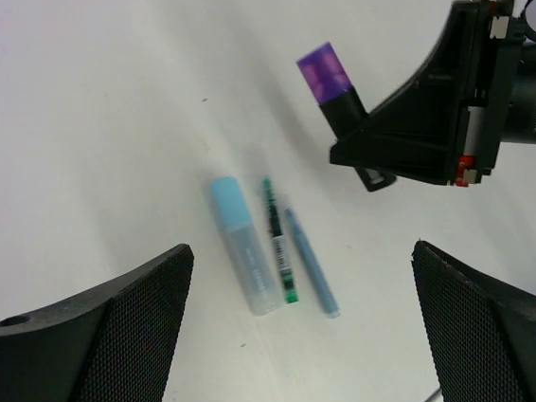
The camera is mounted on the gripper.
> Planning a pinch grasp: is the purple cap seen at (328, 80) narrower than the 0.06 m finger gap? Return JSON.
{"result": true}
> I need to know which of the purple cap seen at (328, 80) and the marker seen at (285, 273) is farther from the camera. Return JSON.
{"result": "marker"}
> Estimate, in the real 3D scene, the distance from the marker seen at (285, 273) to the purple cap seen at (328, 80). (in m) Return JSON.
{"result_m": 0.165}
